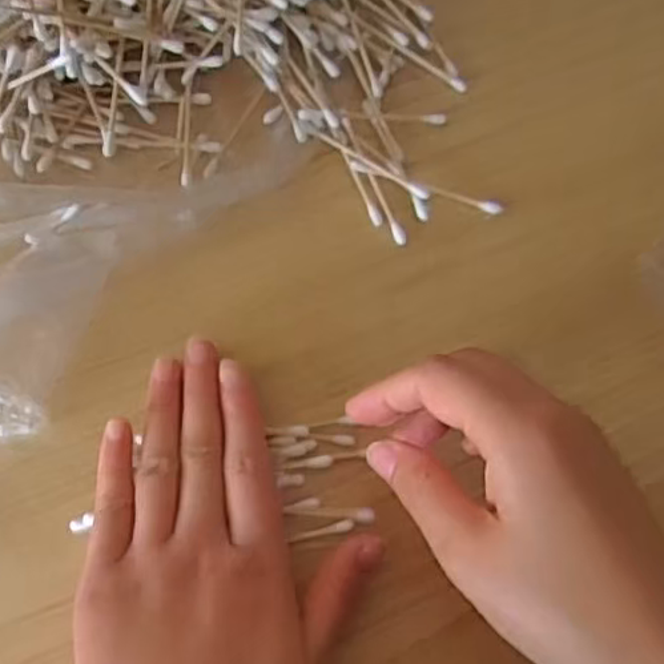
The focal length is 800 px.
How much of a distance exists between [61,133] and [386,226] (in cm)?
15.5

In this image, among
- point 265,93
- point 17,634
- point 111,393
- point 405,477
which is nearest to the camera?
point 405,477

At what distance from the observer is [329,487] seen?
32.5 cm

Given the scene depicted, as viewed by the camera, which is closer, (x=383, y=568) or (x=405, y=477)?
(x=405, y=477)

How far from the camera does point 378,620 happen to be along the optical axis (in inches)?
12.14

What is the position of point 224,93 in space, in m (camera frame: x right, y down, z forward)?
(-0.051, -0.113, 0.384)

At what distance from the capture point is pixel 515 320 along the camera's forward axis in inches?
13.95

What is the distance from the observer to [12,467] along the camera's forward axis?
1.074 feet

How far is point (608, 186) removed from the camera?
0.375 metres

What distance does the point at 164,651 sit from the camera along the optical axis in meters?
0.269

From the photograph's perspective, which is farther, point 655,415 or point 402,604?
point 655,415

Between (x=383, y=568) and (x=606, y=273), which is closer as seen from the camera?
(x=383, y=568)

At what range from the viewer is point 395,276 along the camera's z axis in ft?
1.184

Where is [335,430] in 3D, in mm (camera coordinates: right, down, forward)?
(2, 41, 334)

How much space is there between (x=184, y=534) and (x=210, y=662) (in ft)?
0.159

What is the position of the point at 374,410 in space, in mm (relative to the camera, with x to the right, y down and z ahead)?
(16, 29, 294)

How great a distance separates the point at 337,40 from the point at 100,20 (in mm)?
111

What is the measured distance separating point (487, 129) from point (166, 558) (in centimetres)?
24.3

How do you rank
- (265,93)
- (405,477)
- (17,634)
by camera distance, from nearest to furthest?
(405,477) → (17,634) → (265,93)

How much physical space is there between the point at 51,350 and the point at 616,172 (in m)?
0.269

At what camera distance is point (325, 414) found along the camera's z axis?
0.337 metres

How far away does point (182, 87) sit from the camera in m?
0.380

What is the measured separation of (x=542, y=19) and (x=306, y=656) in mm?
327
